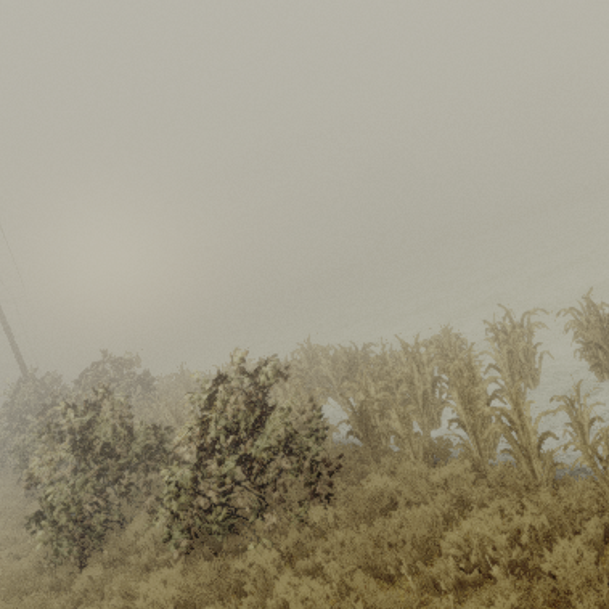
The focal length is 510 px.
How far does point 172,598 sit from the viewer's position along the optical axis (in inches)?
267

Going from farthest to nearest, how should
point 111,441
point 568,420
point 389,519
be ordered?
point 111,441 > point 568,420 > point 389,519

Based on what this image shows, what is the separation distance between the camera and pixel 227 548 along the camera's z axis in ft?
24.1

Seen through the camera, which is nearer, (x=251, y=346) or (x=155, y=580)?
(x=155, y=580)

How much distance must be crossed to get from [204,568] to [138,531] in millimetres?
3284

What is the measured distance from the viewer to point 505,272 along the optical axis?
94.8ft

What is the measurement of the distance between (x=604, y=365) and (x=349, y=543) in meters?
6.01

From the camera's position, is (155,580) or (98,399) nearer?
(155,580)

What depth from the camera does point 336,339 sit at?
2689 cm

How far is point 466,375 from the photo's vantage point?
770 cm

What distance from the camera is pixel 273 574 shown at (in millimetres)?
6068

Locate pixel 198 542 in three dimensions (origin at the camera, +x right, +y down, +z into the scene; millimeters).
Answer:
(-1639, 3707, 7658)

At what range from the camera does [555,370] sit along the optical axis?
11310 mm

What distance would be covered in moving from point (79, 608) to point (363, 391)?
5783mm

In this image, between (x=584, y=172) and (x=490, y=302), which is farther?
(x=584, y=172)

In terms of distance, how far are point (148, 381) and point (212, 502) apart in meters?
12.9

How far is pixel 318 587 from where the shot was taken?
526cm

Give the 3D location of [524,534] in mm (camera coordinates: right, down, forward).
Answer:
(2247, 2365, 5010)

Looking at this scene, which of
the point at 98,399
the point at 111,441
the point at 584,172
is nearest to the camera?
the point at 111,441

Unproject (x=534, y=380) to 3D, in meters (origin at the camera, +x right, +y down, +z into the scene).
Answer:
(4.65, 1.58, 10.22)
